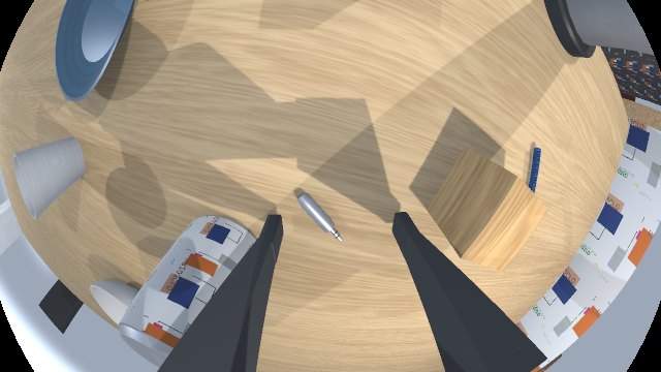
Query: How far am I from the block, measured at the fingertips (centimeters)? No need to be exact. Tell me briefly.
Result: I estimate 9 centimeters.
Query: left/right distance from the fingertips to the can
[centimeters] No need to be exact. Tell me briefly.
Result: Approximately 8 centimeters to the left.
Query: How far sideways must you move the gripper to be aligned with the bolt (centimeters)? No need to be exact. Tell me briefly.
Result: It comes to 17 centimeters to the right.
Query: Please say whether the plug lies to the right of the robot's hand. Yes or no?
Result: no
